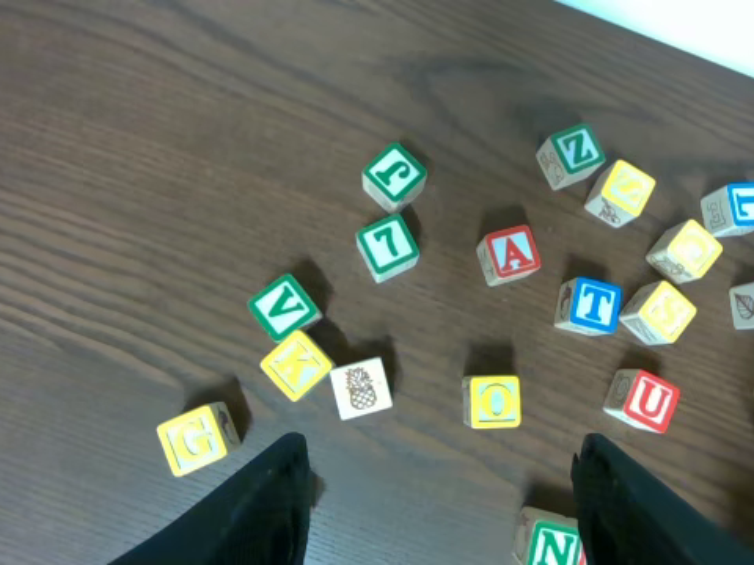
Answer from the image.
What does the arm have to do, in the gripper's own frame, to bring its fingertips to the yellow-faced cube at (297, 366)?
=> 0.080 m to the left, 0.099 m down and 0.170 m forward
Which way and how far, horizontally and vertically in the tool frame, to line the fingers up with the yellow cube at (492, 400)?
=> 0.032 m to the right and 0.124 m down
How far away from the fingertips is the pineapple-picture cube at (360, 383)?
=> approx. 0.205 m
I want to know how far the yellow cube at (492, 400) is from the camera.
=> approx. 0.302 m
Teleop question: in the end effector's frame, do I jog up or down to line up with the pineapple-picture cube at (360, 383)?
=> down
